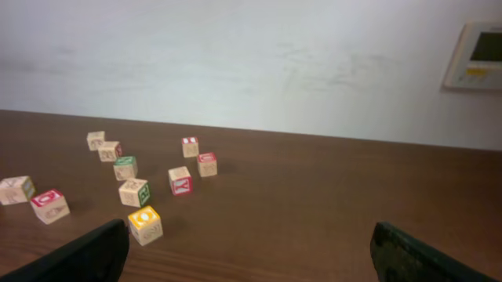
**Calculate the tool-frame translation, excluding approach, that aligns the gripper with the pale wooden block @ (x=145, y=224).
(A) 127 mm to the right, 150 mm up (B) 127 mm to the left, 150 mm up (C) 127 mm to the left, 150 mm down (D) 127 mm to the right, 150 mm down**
(C) 127 mm to the left, 150 mm down

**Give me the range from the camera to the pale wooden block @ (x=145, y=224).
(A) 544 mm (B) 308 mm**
(B) 308 mm

